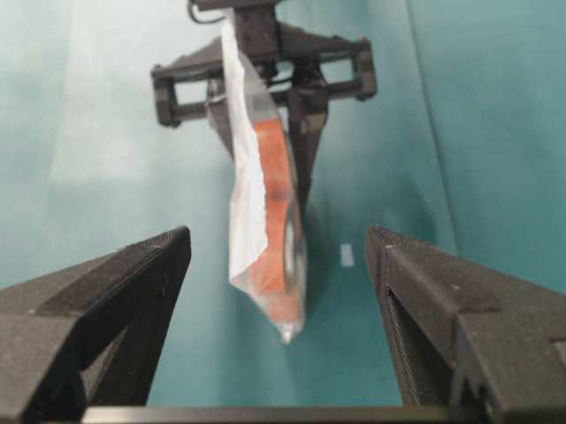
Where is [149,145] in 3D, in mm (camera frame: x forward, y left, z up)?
(506, 114, 66)

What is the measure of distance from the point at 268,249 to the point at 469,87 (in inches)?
10.96

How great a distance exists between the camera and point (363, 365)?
407 mm

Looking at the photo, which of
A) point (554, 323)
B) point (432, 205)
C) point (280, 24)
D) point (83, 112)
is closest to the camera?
point (554, 323)

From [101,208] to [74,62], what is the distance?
17.1 centimetres

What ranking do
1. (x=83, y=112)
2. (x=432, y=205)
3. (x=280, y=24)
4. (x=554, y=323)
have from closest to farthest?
(x=554, y=323) < (x=280, y=24) < (x=432, y=205) < (x=83, y=112)

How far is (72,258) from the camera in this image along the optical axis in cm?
46.2

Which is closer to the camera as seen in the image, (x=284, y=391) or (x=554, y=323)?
(x=554, y=323)

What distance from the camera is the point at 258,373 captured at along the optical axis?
16.11 inches

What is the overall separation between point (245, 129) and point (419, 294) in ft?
0.652

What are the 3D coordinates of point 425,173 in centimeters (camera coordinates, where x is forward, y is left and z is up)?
(47.3, -12.0, 3.9)

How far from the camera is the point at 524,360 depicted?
0.077 metres

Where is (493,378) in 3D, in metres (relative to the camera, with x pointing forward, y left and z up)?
(0.078, -0.029, -0.021)

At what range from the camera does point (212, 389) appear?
40.7cm

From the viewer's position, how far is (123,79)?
543 mm

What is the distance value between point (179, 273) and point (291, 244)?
0.202m

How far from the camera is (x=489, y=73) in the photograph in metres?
0.512

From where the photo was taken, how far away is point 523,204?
45.3 cm

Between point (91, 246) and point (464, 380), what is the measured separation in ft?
1.372

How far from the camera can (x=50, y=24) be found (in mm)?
584

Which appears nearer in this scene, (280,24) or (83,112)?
(280,24)

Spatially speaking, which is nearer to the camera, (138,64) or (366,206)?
(366,206)

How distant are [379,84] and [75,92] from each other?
0.283m
